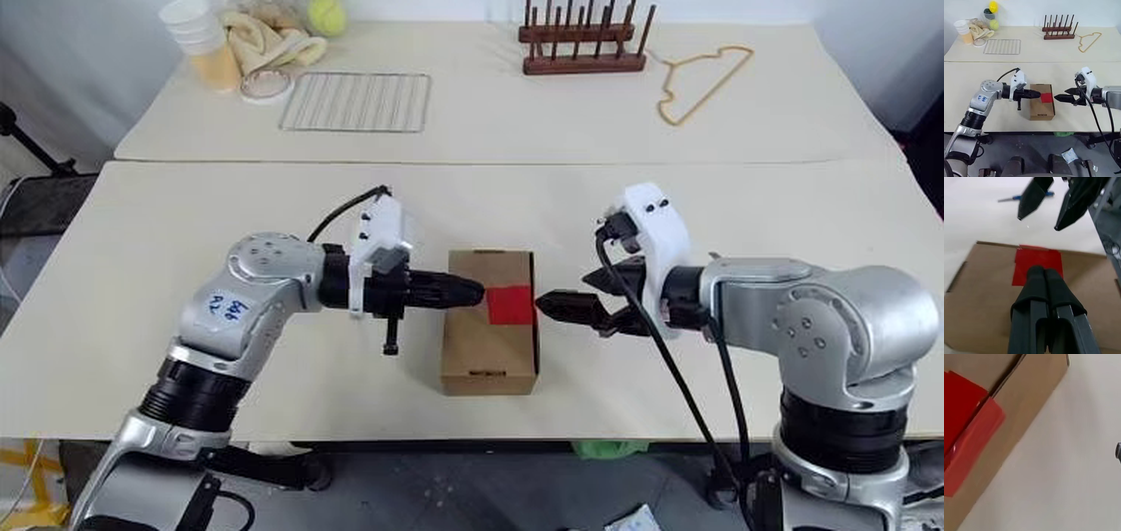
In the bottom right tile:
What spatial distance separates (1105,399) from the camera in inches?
7.25

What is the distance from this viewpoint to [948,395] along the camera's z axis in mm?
132

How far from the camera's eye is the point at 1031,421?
186 millimetres

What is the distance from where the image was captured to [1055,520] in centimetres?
17.4

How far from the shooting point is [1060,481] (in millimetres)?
178

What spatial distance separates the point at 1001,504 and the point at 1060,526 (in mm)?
35

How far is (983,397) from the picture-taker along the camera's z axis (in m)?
0.13

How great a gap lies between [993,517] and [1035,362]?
9.1cm

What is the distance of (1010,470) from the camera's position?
18.7 cm

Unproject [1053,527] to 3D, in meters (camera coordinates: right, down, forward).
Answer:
(0.011, 0.045, 0.174)

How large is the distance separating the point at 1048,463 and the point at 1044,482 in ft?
0.04

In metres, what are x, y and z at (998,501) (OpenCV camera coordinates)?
(-0.020, 0.034, 0.185)

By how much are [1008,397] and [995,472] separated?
0.186ft

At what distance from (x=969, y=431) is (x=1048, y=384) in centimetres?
6.6

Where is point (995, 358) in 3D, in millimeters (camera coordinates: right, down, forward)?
(-16, -37, 136)

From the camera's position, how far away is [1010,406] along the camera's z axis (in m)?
0.15

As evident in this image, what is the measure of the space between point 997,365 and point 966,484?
60 millimetres

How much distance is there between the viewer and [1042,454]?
184mm
